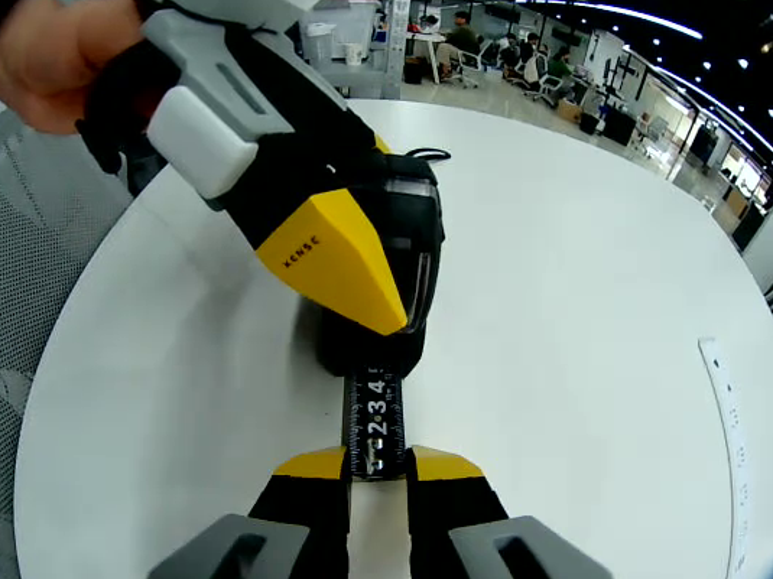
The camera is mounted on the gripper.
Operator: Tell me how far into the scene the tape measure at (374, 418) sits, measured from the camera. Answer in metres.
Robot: 0.117 m
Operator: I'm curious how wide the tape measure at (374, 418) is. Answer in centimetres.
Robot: 2.3 cm
